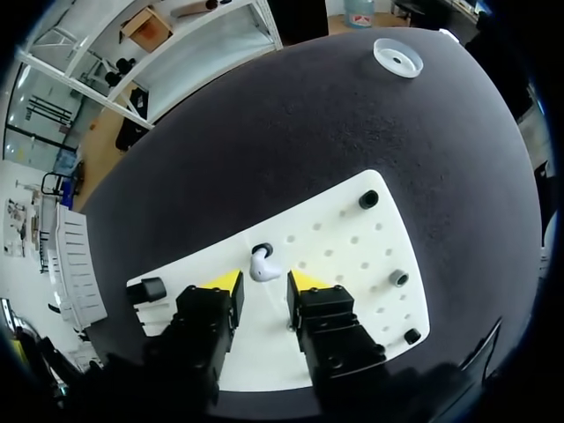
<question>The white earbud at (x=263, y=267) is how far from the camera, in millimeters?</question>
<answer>101mm</answer>
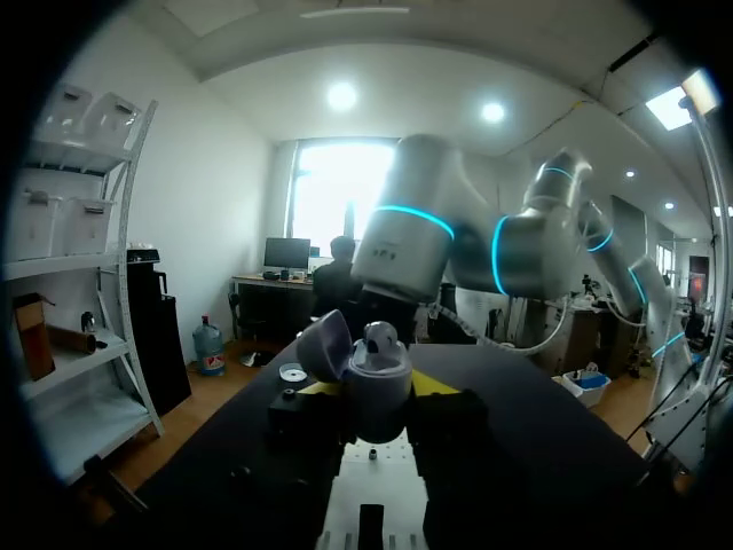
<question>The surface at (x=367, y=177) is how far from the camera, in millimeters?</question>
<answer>2712mm</answer>
